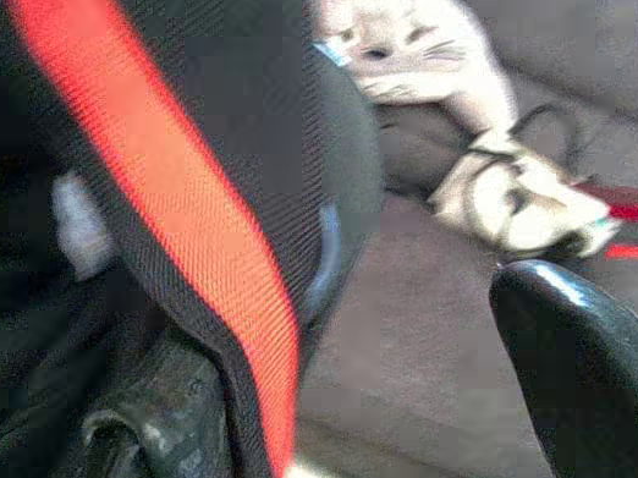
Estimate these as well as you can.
how far away is the point at 119,76 from the camera in this shot
Reply in plain English.
Answer:
Its depth is about 70 mm.
Would you say the point at 461,132 or the point at 148,361 is farther from the camera? Reply in plain English.
Answer:
The point at 461,132, by depth.
Is the separation between the point at 579,7 and the camera under 2000 mm?
Answer:
Yes
what is distance between the point at 148,361 and the point at 450,56
Reply in plain English.
Answer:
About 921 mm apart.
Depth reading at the point at 456,121? Reply in plain English.
Answer:
I'd estimate 929 mm.
